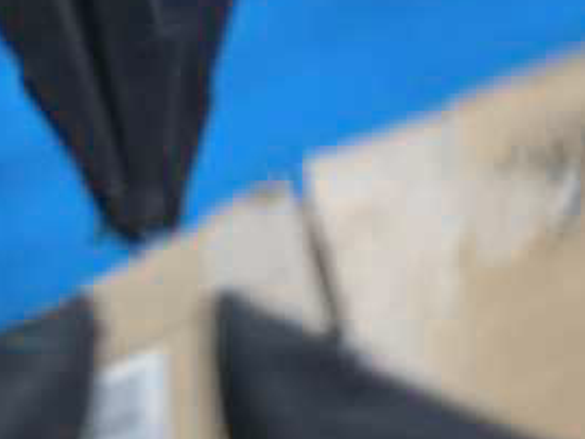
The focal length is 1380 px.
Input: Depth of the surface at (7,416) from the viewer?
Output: approximately 9.8 cm
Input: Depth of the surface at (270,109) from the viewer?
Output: approximately 55.7 cm
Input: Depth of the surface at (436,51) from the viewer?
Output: approximately 54.2 cm
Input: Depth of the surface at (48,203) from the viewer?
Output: approximately 57.6 cm
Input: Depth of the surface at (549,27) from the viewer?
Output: approximately 52.8 cm
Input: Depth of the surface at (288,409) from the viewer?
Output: approximately 10.2 cm
